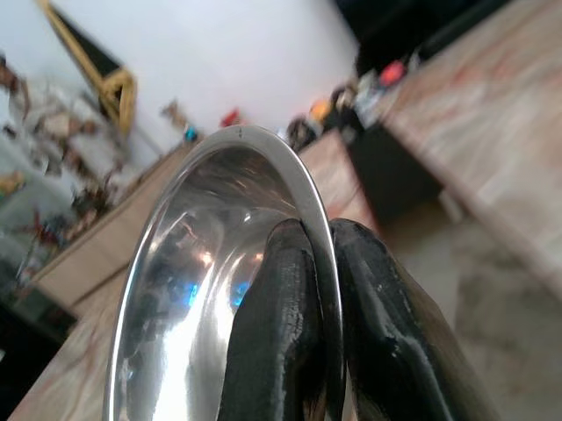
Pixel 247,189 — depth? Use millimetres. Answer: 160
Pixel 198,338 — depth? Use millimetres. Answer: 185
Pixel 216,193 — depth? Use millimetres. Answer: 172
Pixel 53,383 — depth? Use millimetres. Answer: 759
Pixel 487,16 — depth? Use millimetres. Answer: 1091
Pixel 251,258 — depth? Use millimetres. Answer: 173
